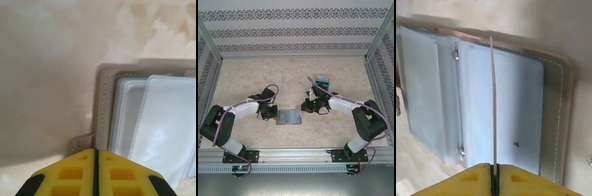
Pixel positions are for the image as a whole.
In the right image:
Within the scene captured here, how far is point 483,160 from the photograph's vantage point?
0.177m

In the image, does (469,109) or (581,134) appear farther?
(469,109)

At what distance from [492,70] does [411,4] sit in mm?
93

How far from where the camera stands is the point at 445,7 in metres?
0.165

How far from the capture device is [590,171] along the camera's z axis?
13.2cm

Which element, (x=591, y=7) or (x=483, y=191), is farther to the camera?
(x=591, y=7)

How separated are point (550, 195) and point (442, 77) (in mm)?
123

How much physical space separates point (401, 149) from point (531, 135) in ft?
0.635

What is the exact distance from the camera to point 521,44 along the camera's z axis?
0.442ft

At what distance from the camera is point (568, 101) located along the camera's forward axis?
0.125 metres

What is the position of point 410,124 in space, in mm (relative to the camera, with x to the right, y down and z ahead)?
(-70, 22, 228)

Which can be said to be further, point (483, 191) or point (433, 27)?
point (433, 27)

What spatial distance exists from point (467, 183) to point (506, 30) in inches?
3.38

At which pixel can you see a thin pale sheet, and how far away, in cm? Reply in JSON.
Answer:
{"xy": [494, 115], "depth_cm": 14.8}

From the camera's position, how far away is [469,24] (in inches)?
6.12

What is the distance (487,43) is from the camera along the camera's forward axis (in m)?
0.147

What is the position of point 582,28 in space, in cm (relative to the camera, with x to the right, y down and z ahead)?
(3.7, -2.9, 11.0)

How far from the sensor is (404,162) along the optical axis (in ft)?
0.972
